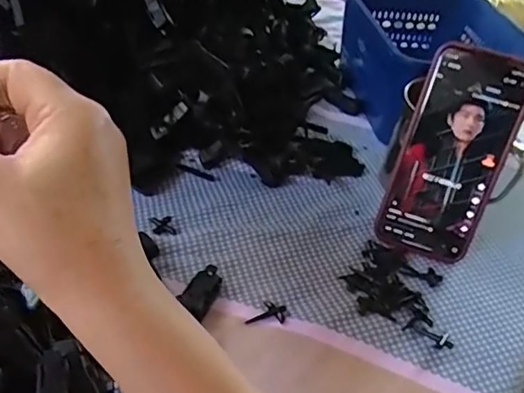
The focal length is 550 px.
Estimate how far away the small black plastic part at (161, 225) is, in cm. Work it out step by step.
Edge pixels: (152, 230), (176, 230)
True span ≈ 2.0 cm
Span in pixels = 176 - 152 = 24 px
Depth = focal length * true span / span in pixels = 550 * 2.0 / 24 = 45.8 cm
